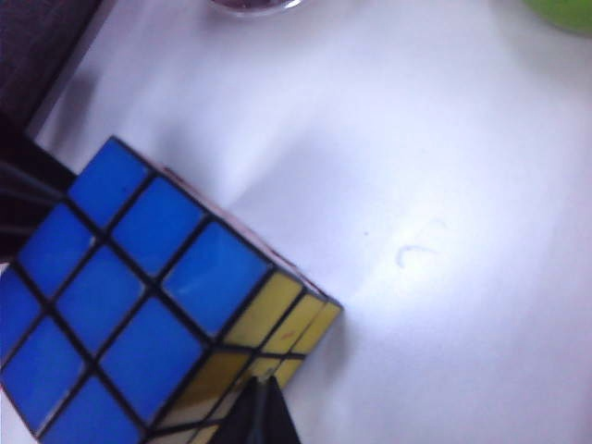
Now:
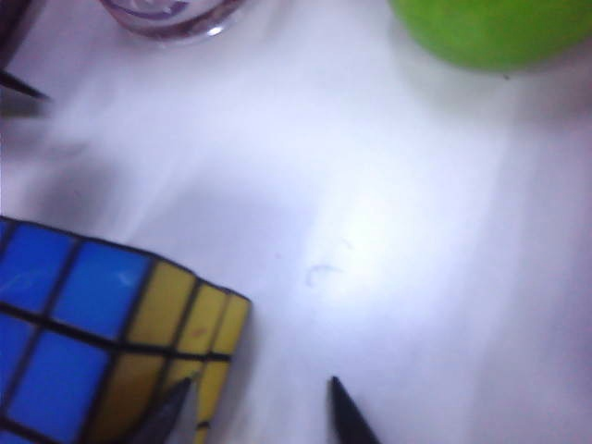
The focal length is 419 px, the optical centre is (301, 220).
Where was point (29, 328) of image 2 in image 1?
[140, 287]
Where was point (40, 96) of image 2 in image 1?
moved
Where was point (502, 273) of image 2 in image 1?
out of view
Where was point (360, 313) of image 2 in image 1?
[455, 297]
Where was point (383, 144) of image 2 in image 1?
[483, 118]
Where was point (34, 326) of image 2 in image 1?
[144, 287]
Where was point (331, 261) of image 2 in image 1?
[423, 241]
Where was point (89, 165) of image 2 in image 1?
[172, 137]
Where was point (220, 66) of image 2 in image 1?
[304, 37]
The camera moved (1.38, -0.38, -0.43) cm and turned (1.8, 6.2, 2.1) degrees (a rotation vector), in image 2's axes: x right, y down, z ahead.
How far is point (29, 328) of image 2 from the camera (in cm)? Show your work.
In image 1: (140, 287)
Lens distortion: small
Corrected for the turn = (140, 287) rotated by (-1.8, -6.2, -2.1) degrees = (87, 311)
Disparity in x = 87 - 29 = 58 px
Pixels from centre = 87 - 301 = -214 px
Depth = (focal length · move right - pixels from centre · move ahead) / disparity = (419 · 1.38 - (-214) · (-0.43)) / 58 = (578.22 - 92.02) / 58 = 486.2 / 58 = 8.4 cm
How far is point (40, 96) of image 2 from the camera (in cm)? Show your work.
In image 1: it moved, so can't triangulate
Depth ≈ 15.5 cm
